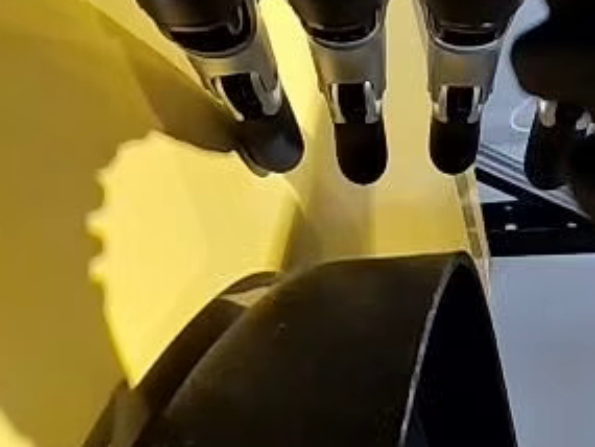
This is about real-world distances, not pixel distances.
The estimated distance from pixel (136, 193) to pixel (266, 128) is 1.4 inches.
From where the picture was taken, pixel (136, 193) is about 6.7 inches away.
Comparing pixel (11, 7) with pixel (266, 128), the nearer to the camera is pixel (11, 7).
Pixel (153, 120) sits 6.9 inches from the camera.
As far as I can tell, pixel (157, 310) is 6.9 inches from the camera.
